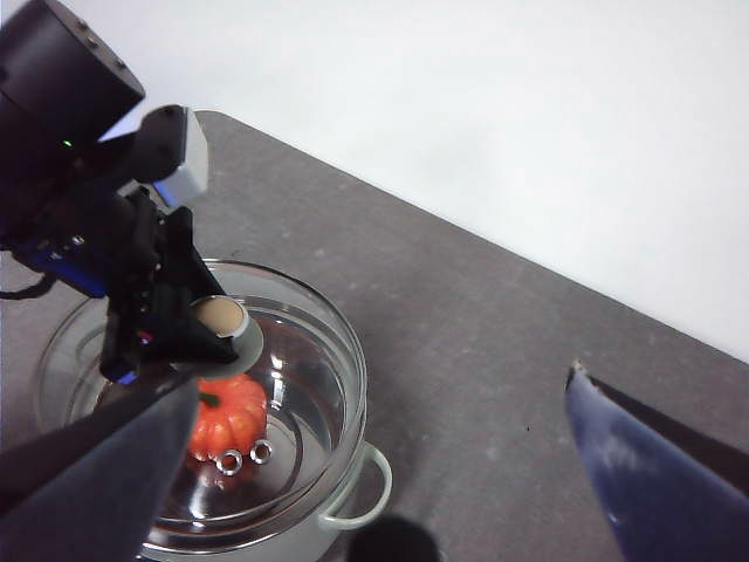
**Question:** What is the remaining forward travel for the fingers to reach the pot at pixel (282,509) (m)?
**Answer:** That'd be 0.184 meters.

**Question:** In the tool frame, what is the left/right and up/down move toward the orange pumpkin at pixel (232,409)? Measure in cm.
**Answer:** Move the gripper 12.9 centimeters to the left and 19.6 centimeters down.

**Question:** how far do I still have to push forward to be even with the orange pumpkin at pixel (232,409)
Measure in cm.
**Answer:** 26.8 centimeters from the fingertips.

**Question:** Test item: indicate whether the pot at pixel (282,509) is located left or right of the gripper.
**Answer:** My answer: left.

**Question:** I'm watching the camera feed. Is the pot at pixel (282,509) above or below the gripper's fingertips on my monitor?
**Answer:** The pot at pixel (282,509) appears below the gripper's fingertips in the image.

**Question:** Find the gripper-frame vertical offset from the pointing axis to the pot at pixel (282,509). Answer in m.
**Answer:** The TCP, moving up or down in the gripper's frame to center on the pot at pixel (282,509), needs to go 0.224 meters down.

